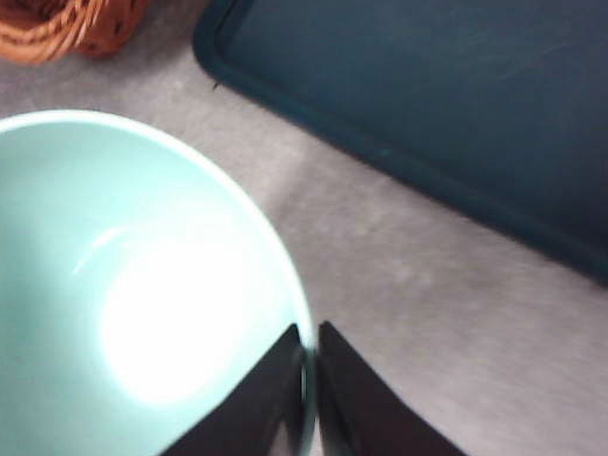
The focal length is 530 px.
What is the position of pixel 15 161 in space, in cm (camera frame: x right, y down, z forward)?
(-6.9, -1.6, 12.8)

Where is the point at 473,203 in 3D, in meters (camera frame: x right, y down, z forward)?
(0.080, -0.011, 0.250)

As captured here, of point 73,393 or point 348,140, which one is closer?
point 73,393

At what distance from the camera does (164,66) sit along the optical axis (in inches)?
11.83

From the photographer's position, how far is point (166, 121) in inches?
11.55

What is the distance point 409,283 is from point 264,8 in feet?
0.561

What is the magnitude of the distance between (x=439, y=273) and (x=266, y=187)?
9.7cm

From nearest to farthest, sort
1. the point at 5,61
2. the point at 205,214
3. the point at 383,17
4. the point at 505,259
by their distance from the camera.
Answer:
1. the point at 205,214
2. the point at 505,259
3. the point at 383,17
4. the point at 5,61

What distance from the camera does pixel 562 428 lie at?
0.230m

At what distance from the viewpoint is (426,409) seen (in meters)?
0.241

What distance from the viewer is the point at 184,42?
301mm

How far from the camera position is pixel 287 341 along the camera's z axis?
0.362 ft

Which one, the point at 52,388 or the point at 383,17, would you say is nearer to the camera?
the point at 52,388

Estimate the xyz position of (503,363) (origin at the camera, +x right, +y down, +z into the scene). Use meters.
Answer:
(0.089, 0.061, 0.239)

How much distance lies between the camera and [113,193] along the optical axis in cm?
14.5

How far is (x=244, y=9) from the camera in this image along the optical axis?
295 millimetres

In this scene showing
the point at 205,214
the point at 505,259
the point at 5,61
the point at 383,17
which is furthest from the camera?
the point at 5,61

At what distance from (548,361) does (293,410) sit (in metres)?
0.177

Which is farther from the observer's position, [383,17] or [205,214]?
[383,17]

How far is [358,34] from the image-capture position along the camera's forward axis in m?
0.280

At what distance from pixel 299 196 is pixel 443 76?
0.312 feet

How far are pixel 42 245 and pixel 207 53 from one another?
0.573 feet

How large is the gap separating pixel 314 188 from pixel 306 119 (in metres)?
0.036
